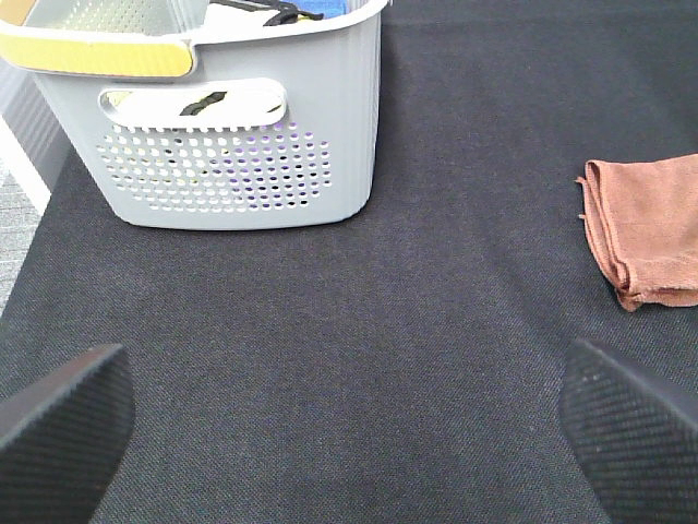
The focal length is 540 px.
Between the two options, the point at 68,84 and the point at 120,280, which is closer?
the point at 68,84

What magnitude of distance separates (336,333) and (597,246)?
0.218 metres

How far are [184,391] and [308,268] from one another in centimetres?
13.2

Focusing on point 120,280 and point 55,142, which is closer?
point 120,280

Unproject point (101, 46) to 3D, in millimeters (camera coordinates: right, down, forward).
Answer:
(-144, -112, 319)

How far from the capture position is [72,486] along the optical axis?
3.70 inches

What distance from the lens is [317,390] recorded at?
371mm

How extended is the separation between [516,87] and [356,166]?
0.260 metres

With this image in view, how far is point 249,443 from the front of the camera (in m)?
0.351

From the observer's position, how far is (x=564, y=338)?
1.277ft

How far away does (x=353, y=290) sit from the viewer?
0.423 metres

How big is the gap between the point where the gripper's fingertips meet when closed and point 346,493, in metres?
0.242

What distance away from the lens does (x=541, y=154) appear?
0.515 m

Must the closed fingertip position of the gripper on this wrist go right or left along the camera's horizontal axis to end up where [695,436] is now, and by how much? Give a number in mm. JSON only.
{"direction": "right", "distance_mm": 53}

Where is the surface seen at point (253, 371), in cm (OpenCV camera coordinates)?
(-6.6, 9.5, 38.3)

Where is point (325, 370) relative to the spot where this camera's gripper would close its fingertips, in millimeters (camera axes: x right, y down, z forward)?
(-15, 62, 260)

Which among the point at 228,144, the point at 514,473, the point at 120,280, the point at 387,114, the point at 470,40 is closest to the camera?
the point at 514,473

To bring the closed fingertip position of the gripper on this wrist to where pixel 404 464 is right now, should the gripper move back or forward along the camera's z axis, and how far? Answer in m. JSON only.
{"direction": "forward", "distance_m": 0.218}

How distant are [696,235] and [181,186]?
0.404 m

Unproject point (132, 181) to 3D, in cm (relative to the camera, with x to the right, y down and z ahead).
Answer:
(-16.6, -4.4, 42.0)

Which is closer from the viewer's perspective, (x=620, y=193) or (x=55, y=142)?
(x=620, y=193)

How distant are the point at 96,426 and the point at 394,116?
0.494 meters

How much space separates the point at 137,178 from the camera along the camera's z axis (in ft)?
1.368

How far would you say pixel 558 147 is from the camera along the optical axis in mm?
519

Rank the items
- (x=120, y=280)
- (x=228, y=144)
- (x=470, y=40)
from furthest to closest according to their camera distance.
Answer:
1. (x=470, y=40)
2. (x=120, y=280)
3. (x=228, y=144)

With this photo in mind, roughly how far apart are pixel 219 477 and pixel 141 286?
0.563 ft

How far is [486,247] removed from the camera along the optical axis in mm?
445
